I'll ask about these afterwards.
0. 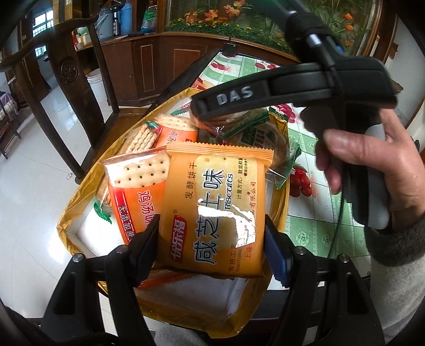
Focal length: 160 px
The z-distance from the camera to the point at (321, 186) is 23.0 centimeters.
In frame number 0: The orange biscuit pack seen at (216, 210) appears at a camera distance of 9.6 centimeters.
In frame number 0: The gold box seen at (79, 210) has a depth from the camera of 12.6 centimeters.
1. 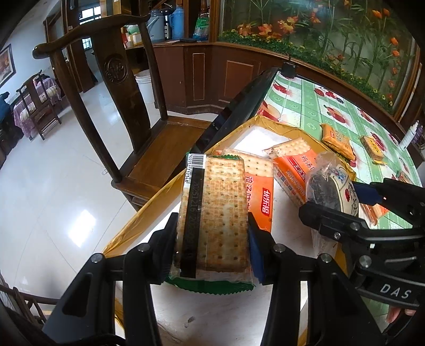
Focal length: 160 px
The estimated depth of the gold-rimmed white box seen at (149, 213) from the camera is 12.9 centimeters.
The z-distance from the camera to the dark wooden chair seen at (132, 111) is 46.5 centimeters.
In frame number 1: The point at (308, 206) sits 9.6 centimeters from the camera.
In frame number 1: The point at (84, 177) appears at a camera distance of 106.5 centimeters.
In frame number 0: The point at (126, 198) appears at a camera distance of 11.1 centimeters.
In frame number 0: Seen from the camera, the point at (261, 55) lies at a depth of 98.5 centimeters.
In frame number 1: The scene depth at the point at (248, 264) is 8.5 centimeters.
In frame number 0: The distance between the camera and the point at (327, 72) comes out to 5.0 centimeters.
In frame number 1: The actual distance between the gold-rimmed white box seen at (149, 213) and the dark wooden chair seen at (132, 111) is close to 46.1 centimeters.
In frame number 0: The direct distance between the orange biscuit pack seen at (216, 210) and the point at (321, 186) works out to 22.7 centimeters.
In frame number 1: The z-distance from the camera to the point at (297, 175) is 15.8 centimeters.
